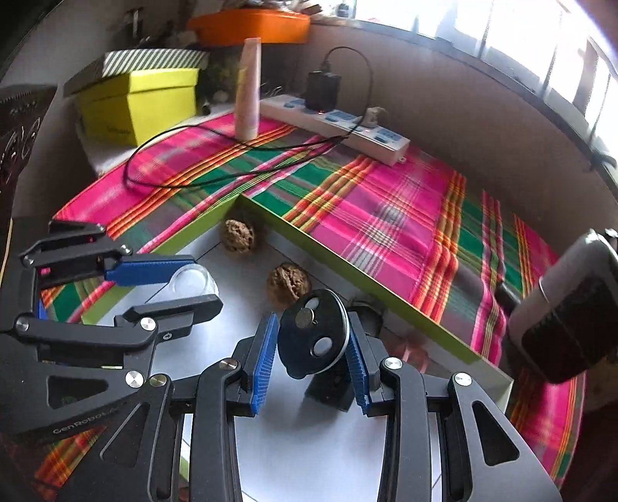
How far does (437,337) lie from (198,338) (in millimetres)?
149

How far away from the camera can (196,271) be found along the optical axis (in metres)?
0.129

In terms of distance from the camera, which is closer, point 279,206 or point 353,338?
point 353,338

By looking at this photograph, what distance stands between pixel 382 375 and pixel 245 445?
9.2cm

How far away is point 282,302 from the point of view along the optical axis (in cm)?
14.0

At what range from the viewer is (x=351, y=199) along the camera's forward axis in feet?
0.758

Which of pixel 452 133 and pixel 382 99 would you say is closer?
pixel 452 133

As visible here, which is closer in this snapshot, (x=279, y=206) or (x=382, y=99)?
(x=279, y=206)

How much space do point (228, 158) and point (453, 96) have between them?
1.349 feet

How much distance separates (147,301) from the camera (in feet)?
0.463

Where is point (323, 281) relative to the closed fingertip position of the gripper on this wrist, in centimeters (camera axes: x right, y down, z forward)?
(1.0, -2.1, 3.1)

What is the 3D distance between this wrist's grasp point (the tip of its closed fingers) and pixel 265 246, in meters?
0.075

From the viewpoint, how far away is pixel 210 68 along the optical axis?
0.359 metres

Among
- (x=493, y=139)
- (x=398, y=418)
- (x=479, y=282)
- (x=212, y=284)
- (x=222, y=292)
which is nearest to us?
(x=398, y=418)

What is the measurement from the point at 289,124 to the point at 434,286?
31.6cm

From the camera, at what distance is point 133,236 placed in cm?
17.5

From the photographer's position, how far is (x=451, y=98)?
0.305 m

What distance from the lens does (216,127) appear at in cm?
31.4

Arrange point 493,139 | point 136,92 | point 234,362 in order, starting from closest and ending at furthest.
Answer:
1. point 234,362
2. point 136,92
3. point 493,139

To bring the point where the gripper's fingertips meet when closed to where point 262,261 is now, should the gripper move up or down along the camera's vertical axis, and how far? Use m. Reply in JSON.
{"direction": "up", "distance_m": 0.035}

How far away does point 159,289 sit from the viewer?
5.74 inches

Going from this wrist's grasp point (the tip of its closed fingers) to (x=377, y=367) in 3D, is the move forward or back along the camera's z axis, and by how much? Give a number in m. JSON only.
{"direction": "back", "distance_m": 0.054}

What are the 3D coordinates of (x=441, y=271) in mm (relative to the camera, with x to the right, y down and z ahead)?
(120, 11, 189)

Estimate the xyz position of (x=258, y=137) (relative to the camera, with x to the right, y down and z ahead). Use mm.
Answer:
(-69, -172, 299)

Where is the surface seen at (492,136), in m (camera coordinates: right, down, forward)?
(0.343, -0.227, 0.294)

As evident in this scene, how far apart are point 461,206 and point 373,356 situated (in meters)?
0.281

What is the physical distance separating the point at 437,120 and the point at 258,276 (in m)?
0.439
